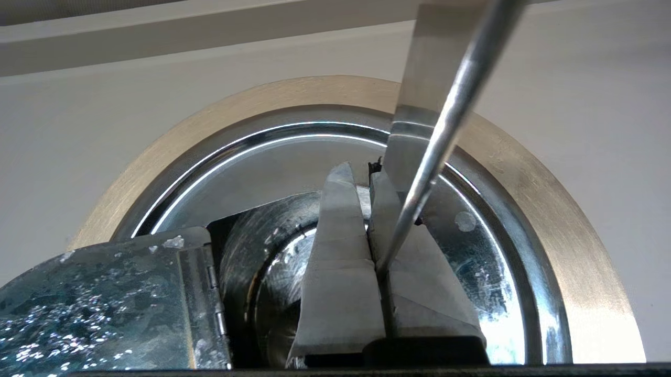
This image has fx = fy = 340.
- pixel <226, 61>/pixel <42, 297> farther from lens: pixel <226, 61>
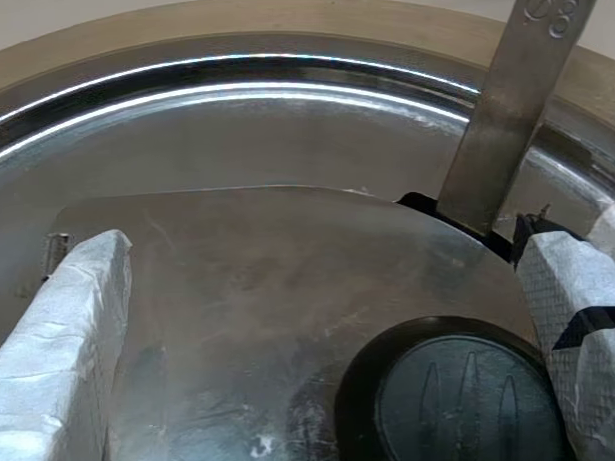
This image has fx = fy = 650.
- pixel <564, 286>/pixel <27, 52> farther from lens: pixel <27, 52>
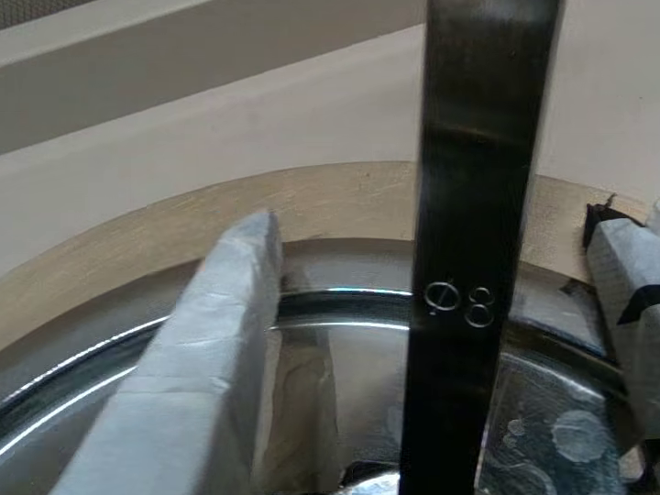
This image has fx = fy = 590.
- pixel <102, 474>/pixel <197, 69> farther from lens: pixel <197, 69>
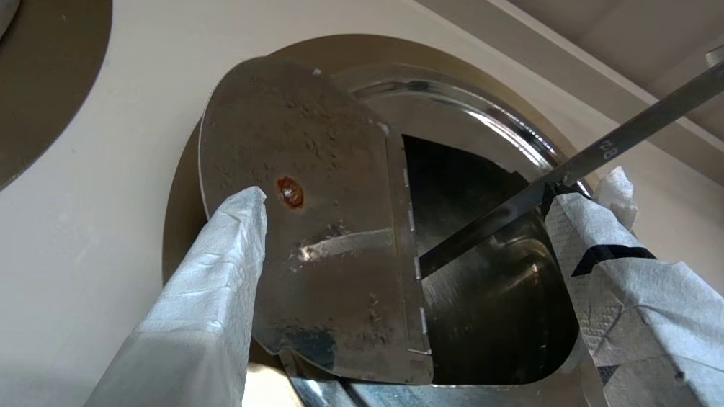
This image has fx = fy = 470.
- the dark bronze-ringed countertop well at <493, 297>/pixel <671, 255> farther from lens: pixel <671, 255>
